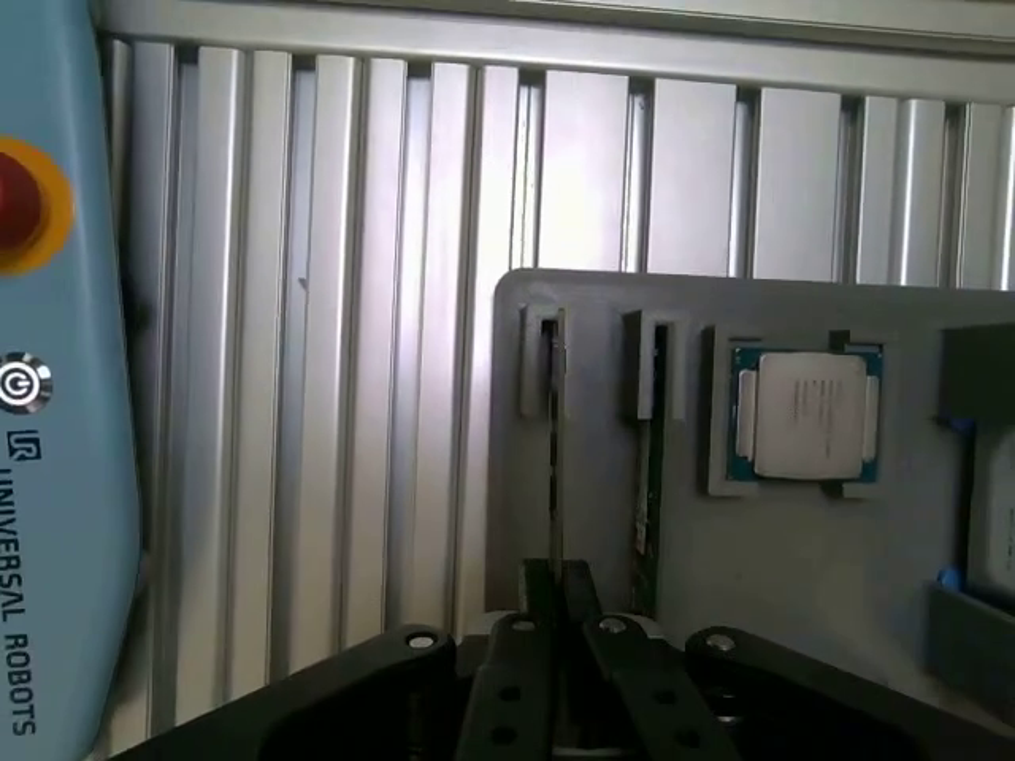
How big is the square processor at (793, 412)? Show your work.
True size ≈ 5.0 cm
Edge pixels: (731, 411), (877, 414)
Apparent size = √((877 - 731)² + (414 - 411)²) = 146 px
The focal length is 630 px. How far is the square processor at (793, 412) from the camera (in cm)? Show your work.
Depth = focal length × true size / apparent size = 630 × 5.0 / 146 = 21.6 cm
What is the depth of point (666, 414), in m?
0.191
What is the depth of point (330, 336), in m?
0.221
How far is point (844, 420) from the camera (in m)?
0.206
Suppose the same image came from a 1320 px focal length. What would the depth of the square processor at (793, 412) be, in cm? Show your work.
Depth = focal length × true size / apparent size = 1320 × 5.0 / 146 = 45.2 cm
